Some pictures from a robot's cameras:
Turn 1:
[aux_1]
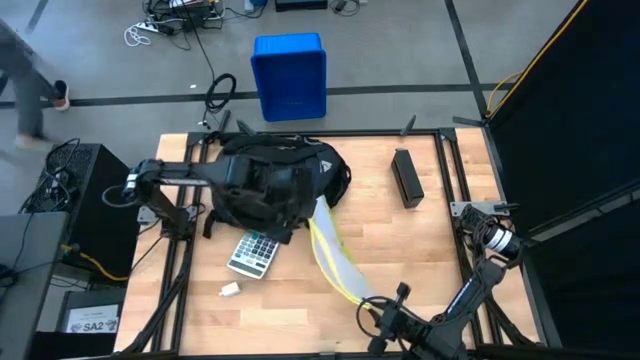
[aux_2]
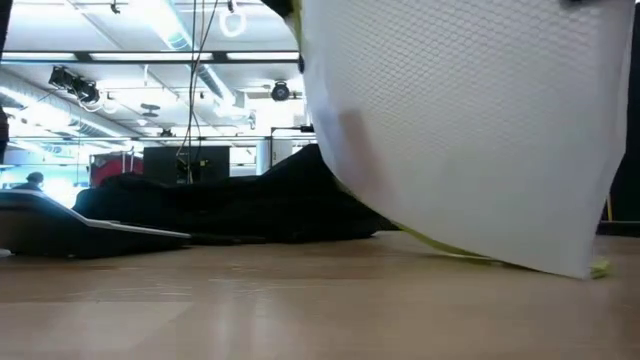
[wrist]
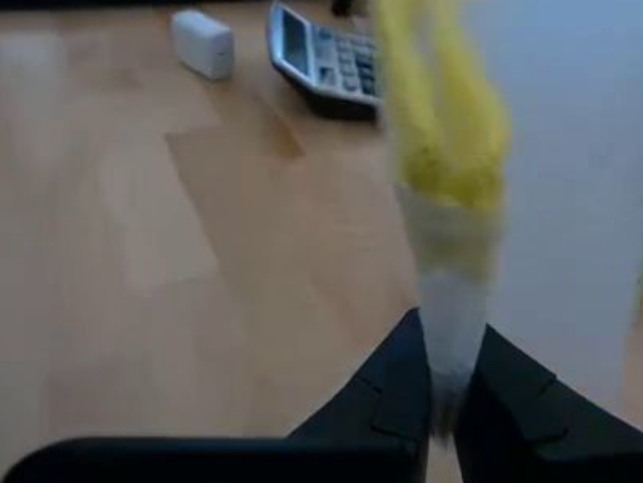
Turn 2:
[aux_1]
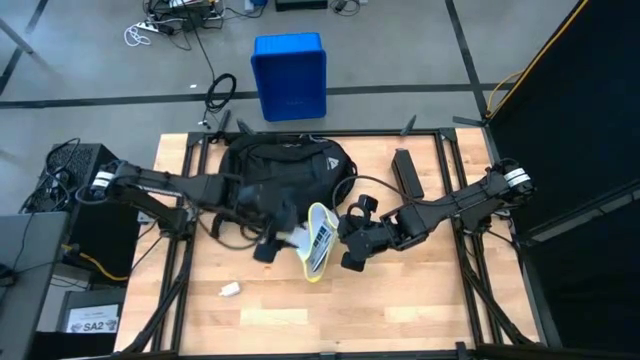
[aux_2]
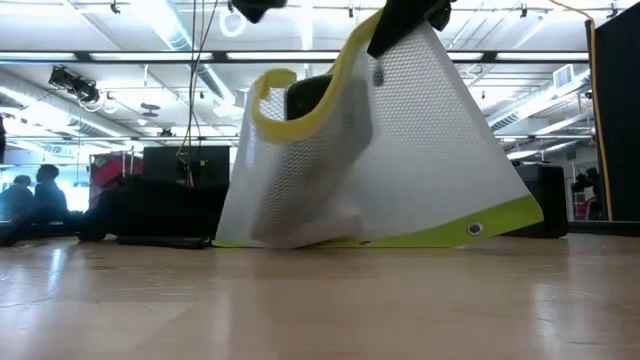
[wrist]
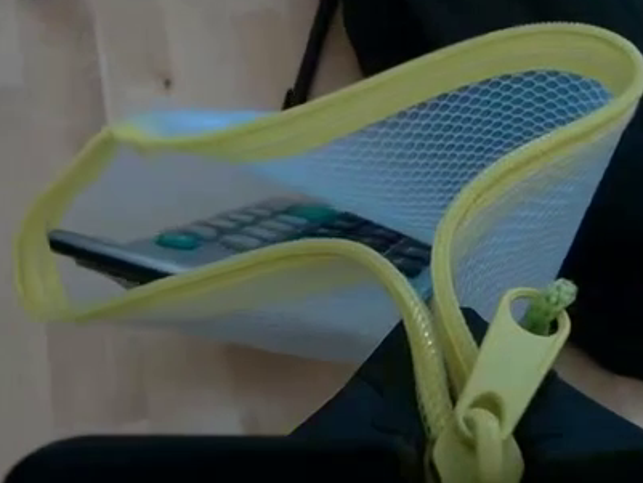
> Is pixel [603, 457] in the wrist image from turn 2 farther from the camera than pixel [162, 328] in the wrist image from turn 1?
No
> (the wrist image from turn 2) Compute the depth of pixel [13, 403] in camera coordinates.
10.8 in
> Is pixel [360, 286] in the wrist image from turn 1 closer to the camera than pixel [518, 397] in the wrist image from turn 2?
No
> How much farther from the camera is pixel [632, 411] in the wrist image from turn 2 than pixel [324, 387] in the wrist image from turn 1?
2.2 in
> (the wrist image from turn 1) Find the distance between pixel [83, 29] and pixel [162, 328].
13.5 in
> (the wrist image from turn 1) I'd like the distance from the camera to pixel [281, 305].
10.6 in
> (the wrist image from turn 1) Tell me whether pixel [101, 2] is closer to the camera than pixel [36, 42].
No
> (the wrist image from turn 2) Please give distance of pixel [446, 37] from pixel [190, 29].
6.8 in
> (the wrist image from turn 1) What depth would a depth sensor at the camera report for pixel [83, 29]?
18.9 in
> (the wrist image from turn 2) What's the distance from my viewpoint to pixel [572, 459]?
1.8 in
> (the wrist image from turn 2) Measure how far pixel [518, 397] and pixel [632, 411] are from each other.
11.5 in
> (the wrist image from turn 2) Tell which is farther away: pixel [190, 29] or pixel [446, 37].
Pixel [190, 29]
